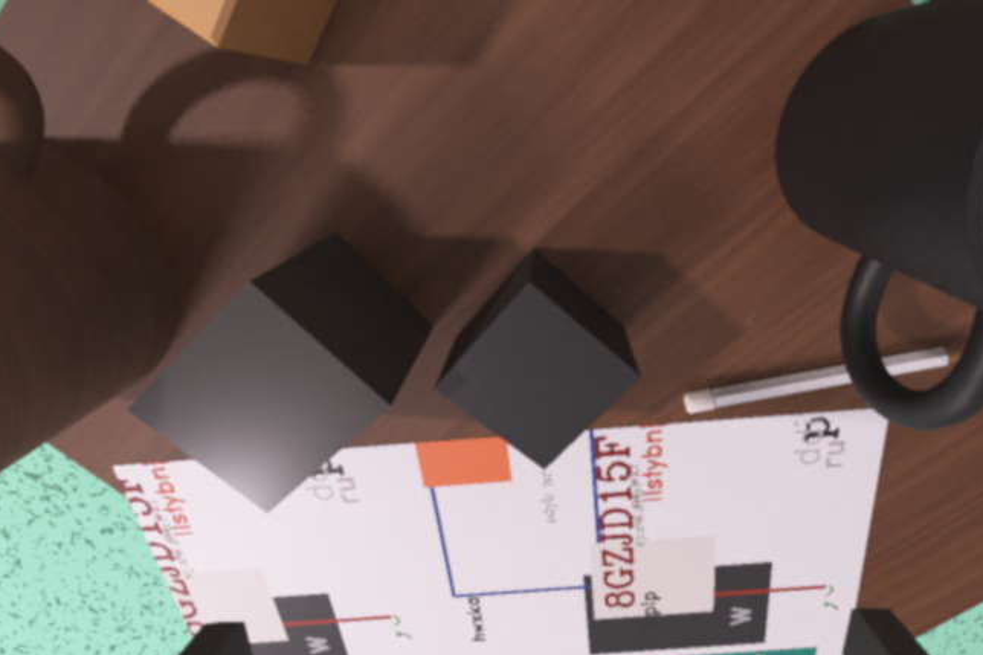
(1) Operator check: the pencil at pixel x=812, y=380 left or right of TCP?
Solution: Right
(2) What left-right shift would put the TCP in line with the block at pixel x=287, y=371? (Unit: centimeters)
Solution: 6.4 centimeters to the left
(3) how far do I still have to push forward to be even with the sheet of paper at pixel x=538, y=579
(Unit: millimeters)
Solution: About 122 millimeters
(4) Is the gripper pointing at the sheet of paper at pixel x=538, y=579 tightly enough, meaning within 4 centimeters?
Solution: No
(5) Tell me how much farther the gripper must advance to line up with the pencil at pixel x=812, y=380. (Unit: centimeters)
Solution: About 10.8 centimeters
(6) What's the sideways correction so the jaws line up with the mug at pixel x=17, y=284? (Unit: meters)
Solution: 0.128 meters to the left
